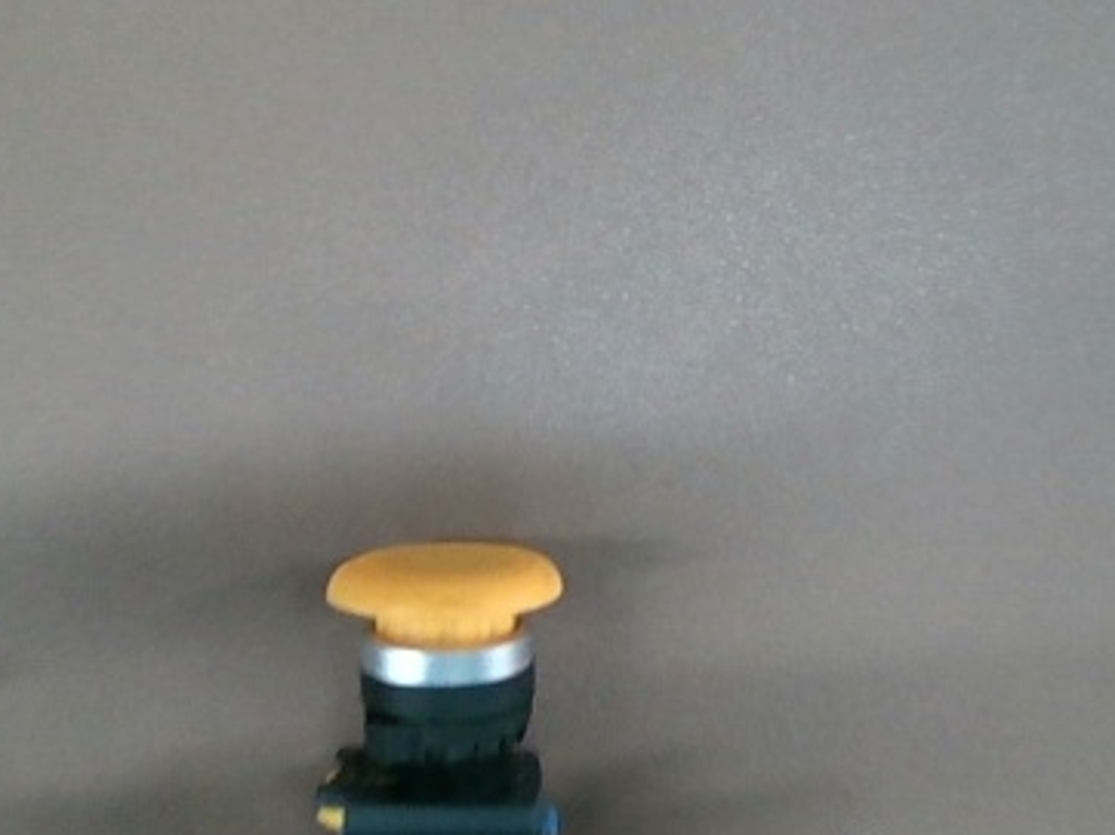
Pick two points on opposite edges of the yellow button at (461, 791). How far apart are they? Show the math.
Actual size: about 3.8 cm
Edge pixels: (318, 791), (543, 791)
Apparent size = 543 - 318 = 225 px
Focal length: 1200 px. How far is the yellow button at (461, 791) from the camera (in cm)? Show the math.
Distance from the camera = focal length * actual size / apparent size = 1200 * 3.8 / 225 = 20.3 cm
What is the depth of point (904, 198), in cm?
21.8
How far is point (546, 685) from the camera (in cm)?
22.0
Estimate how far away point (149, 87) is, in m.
0.215
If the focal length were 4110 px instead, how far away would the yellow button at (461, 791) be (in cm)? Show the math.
Distance from the camera = focal length * actual size / apparent size = 4110 * 3.8 / 225 = 69.4 cm
